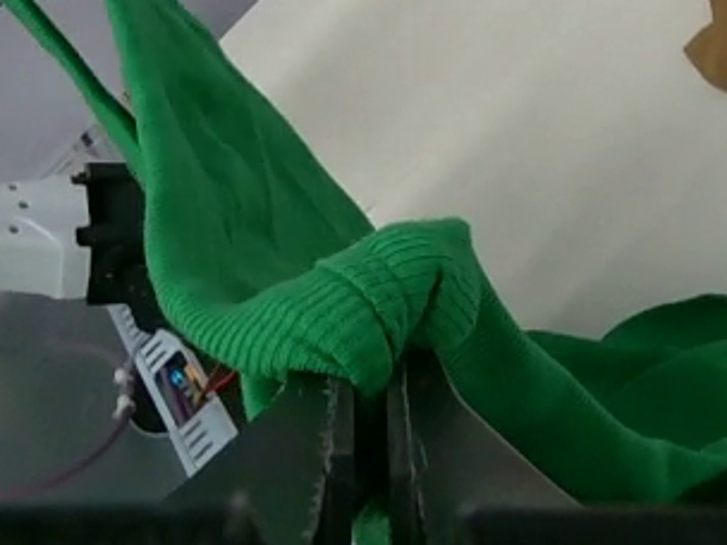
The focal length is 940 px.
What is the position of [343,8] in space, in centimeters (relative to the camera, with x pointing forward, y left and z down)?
(76.6, 1.7, -21.9)

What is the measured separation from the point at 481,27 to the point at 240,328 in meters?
0.590

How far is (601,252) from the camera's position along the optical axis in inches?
21.46

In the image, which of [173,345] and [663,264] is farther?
[173,345]

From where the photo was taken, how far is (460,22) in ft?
2.252

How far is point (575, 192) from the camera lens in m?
0.572

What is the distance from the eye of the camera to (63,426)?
73.4cm

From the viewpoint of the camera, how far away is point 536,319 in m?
0.550

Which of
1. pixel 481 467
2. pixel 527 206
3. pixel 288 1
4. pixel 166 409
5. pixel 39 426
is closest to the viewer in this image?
pixel 481 467

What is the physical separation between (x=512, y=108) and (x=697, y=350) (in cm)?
22.5

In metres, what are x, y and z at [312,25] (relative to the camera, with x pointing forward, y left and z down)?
(0.780, 0.043, -0.209)

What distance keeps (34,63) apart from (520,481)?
82.5 cm

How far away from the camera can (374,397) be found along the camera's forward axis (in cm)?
11.1

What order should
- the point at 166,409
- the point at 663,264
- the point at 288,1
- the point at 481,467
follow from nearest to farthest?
the point at 481,467 < the point at 663,264 < the point at 166,409 < the point at 288,1

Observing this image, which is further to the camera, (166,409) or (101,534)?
(166,409)

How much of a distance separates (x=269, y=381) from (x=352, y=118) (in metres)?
0.595

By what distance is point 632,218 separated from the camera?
21.39 inches

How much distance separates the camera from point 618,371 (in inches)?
18.88

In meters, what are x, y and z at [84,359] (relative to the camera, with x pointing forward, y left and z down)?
(0.753, 0.221, 0.068)

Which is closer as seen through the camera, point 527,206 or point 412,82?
point 527,206

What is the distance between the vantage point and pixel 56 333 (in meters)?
0.788
